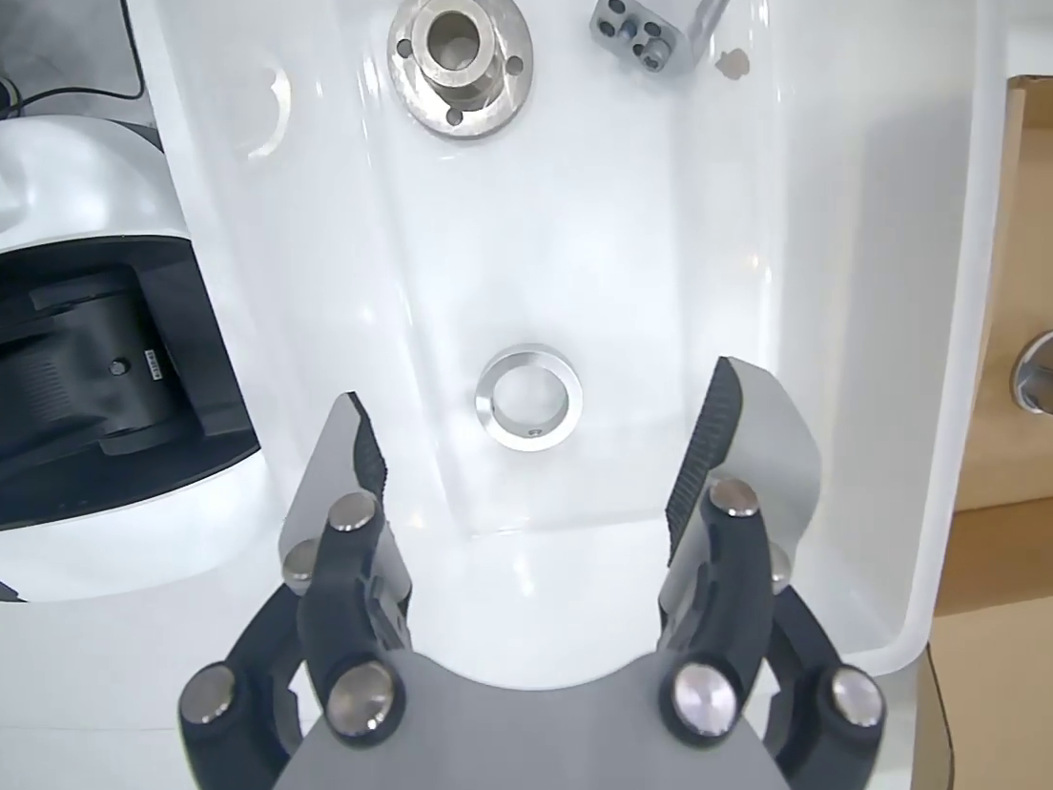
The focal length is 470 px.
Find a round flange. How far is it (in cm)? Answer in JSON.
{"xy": [460, 54], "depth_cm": 17.0}
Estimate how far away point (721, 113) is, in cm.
18.8
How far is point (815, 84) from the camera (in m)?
0.18
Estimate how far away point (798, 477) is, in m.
0.09
